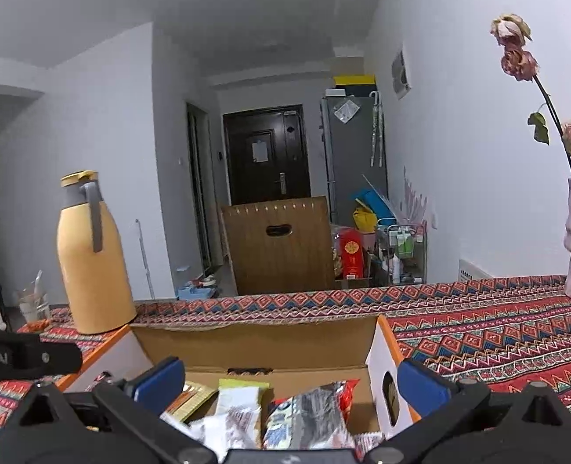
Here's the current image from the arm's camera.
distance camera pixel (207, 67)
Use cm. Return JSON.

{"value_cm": 407}

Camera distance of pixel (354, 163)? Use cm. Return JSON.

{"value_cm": 299}

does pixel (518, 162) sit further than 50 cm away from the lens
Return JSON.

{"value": true}

